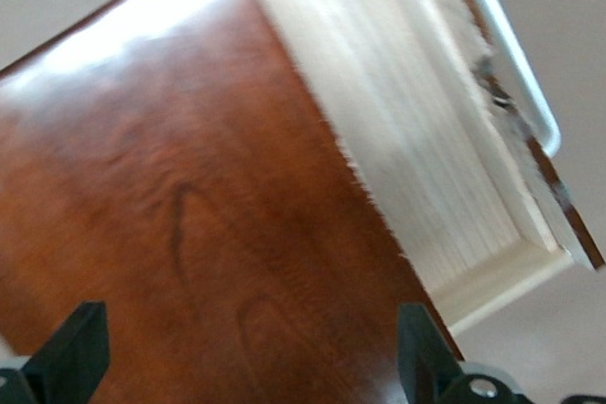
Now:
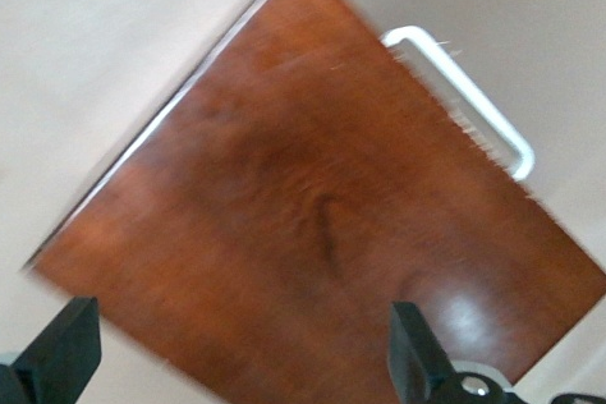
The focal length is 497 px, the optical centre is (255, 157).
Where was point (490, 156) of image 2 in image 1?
[371, 198]
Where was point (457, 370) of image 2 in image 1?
on the gripper
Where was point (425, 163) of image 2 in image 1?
[298, 183]
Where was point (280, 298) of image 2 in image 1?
[113, 276]
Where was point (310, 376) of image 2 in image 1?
[123, 371]
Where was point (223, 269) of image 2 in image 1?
[61, 226]
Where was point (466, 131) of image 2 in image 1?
[350, 164]
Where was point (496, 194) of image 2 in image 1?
[366, 242]
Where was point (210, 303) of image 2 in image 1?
[39, 258]
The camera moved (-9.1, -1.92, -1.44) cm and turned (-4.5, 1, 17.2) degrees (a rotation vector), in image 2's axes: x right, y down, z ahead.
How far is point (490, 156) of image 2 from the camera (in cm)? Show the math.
Same point in image 1: (371, 198)
Lens distortion: small
Corrected for the turn = (371, 198) rotated by (4.5, -1, -17.2) degrees = (363, 125)
Shift in x = 363 - 490 = -127 px
Pixels from centre = 363 - 255 = 108 px
Depth = (focal length * move right - pixels from centre * move ahead) / shift = (497 * (-9.1) - 108 * (-1.44)) / (-127) = (-4522.7 - (-155.52)) / (-127) = -4367.18 / (-127) = 34.4 cm
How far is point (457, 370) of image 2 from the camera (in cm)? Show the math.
Same point in image 1: it moves with the camera, so can't triangulate
Depth by eye ~ 11.8 cm
